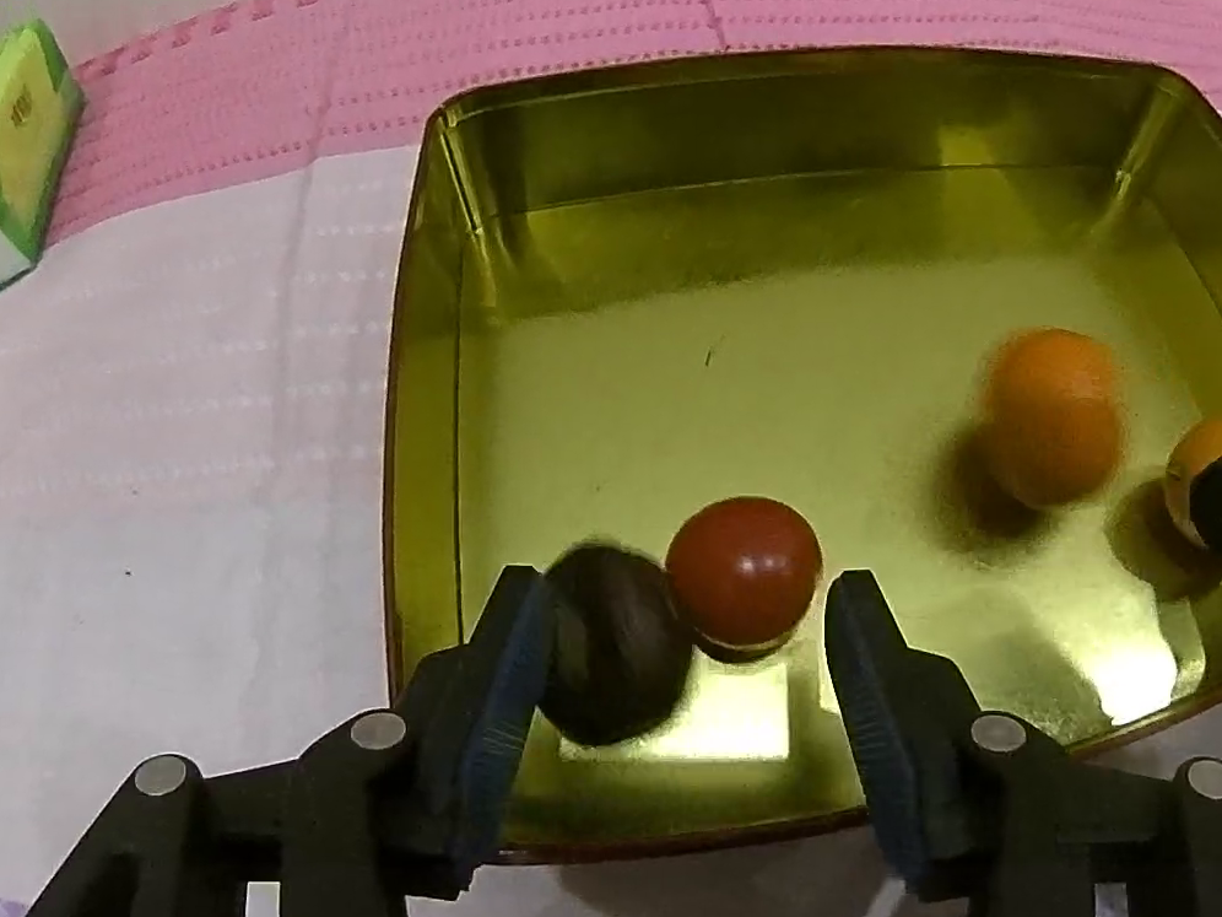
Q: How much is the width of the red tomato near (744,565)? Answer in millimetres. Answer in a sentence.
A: Edge to edge, the red tomato near (744,565) spans 30mm.
